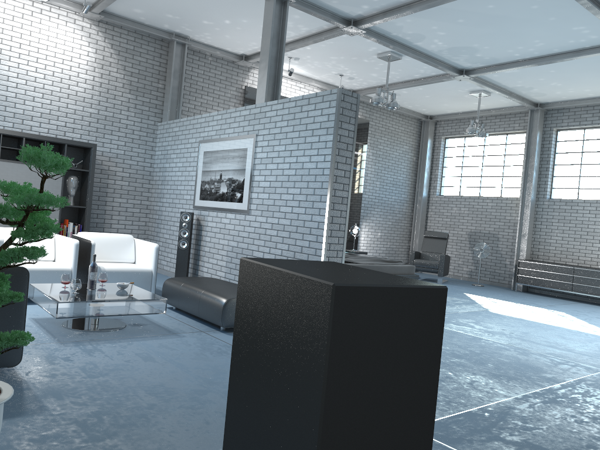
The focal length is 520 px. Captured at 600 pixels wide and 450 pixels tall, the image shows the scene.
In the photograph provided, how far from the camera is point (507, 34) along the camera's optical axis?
7.45 m

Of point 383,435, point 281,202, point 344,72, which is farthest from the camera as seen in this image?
point 344,72

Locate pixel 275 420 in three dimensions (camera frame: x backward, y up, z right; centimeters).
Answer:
(-60, -23, -3)

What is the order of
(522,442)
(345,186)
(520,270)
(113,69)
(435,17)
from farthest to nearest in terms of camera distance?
1. (520,270)
2. (113,69)
3. (435,17)
4. (345,186)
5. (522,442)

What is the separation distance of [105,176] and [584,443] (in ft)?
24.7

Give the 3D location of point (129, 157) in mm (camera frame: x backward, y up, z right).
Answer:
(-8625, 1123, -2835)

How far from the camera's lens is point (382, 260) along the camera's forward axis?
9.58 metres

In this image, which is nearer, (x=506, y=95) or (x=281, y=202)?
(x=281, y=202)

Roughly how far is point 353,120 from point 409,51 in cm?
343

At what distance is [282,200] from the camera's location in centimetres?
606

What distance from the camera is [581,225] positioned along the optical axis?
10.4m

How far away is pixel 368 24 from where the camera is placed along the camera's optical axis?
23.8ft

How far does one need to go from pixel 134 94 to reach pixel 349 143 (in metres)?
4.65

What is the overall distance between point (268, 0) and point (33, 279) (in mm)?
4325

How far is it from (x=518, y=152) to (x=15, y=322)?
11124 mm

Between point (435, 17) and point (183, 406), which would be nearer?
point (183, 406)

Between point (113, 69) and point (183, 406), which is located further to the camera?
point (113, 69)

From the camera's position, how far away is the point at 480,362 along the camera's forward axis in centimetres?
452

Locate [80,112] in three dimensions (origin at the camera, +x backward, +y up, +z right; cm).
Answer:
(-809, 176, -342)

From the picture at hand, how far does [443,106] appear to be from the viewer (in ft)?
39.5

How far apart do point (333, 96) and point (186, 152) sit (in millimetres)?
3298

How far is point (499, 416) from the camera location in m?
3.22

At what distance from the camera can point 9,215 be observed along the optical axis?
234 cm
